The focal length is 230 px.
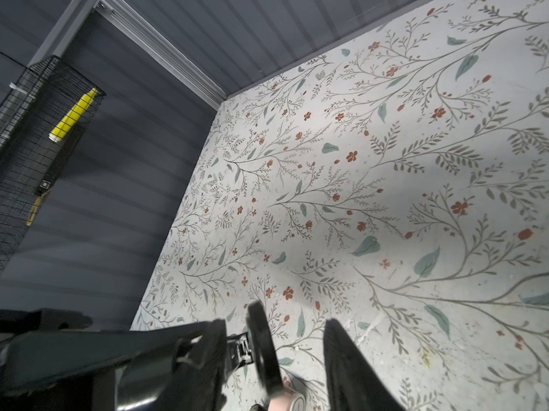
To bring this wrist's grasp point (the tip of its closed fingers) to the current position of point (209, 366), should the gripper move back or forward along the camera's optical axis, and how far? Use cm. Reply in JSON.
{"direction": "back", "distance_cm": 2.4}

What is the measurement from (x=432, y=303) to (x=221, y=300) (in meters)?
0.31

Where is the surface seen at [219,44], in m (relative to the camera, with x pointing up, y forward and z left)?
(0.394, 0.591, 0.143)

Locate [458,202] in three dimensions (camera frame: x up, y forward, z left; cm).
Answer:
(0.3, 22.6, -18.1)

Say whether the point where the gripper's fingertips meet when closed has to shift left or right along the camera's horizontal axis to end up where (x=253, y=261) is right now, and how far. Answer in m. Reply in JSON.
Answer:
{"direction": "left", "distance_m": 0.034}

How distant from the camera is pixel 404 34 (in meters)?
0.34

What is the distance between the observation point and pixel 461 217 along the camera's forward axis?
0.22 m

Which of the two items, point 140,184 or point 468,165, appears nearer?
point 468,165

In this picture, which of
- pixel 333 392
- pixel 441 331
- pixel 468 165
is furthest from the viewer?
pixel 468 165

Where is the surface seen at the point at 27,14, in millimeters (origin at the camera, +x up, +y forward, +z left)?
(376, 475, 517)

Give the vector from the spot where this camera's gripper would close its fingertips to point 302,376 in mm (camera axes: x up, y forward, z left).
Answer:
(-134, 172, -32)

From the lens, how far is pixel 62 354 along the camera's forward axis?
0.10m

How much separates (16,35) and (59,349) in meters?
0.69

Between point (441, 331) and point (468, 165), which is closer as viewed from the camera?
point (441, 331)

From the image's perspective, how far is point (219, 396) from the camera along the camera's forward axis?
83 mm

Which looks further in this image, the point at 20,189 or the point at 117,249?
the point at 117,249

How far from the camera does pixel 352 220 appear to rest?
0.29m

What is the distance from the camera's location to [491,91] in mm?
240

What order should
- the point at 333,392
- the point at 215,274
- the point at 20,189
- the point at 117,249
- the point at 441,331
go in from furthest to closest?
the point at 117,249 > the point at 20,189 > the point at 215,274 > the point at 441,331 > the point at 333,392

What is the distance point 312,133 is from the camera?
1.323 feet

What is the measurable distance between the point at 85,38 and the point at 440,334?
0.84m

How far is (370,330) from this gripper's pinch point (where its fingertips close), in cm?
18.7

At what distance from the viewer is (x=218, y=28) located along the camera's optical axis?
1.792ft

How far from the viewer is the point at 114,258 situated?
60.5 centimetres

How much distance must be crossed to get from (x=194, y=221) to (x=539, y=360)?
570mm

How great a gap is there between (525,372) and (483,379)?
2.6 cm

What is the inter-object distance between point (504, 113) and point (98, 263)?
790mm
